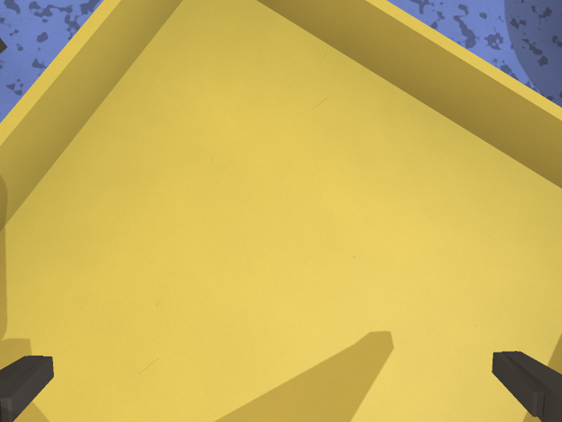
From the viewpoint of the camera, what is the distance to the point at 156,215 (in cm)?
16.1

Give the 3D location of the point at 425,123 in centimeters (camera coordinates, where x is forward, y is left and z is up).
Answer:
(17.9, -5.1, 3.1)

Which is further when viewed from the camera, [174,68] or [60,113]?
[174,68]

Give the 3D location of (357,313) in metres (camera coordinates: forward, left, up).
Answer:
(0.162, -0.024, -0.033)

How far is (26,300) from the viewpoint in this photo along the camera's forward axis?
15.2cm

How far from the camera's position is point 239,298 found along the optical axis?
15.9cm

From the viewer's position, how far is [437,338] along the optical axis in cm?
16.3

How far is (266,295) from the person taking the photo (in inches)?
6.29

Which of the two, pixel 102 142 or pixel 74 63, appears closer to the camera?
pixel 74 63

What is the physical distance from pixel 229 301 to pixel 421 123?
0.091 meters

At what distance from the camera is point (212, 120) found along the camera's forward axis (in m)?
0.170

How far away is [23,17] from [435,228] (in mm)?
159

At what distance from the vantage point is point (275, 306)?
0.159m

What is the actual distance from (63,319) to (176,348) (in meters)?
0.035

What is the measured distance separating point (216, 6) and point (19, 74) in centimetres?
7.1

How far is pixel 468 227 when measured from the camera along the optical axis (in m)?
0.172

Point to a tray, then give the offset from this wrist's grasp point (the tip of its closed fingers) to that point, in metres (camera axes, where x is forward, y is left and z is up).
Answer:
[277, 219], offset (0.049, 0.000, 0.033)
